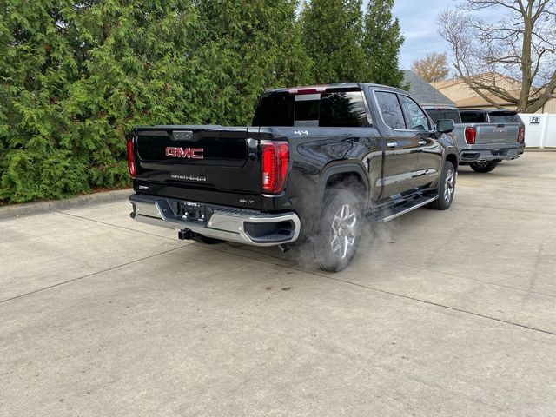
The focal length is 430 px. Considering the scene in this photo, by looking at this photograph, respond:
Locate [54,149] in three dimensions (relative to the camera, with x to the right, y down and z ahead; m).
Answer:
(-4.05, -1.06, 7.78)

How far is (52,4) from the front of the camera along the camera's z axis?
24.9 ft

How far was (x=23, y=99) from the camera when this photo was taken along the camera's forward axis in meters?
7.26

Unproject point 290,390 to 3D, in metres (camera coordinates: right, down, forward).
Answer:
(0.07, 1.08, 2.54)

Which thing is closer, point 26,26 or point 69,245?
point 69,245

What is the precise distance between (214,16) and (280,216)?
866 centimetres

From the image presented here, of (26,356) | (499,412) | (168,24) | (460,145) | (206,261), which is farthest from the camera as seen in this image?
(460,145)

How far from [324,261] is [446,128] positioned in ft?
12.1

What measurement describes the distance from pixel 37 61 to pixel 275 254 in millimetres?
5746

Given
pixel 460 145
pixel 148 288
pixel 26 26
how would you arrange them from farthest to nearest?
pixel 460 145, pixel 26 26, pixel 148 288

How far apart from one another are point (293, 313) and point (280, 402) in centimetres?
114

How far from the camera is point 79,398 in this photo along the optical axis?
97.8 inches

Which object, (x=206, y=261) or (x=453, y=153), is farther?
(x=453, y=153)

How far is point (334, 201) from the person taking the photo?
13.8 ft

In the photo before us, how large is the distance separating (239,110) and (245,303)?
8026 mm

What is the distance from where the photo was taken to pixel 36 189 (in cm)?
755

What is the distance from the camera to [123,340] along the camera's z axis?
10.2 ft

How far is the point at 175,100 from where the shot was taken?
930 cm

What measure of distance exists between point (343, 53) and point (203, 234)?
1195cm

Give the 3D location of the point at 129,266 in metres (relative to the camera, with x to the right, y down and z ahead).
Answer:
(-1.63, 0.63, 4.71)

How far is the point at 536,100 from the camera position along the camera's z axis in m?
29.3

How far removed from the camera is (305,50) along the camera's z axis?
1388 centimetres

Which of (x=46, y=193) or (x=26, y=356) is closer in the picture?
(x=26, y=356)
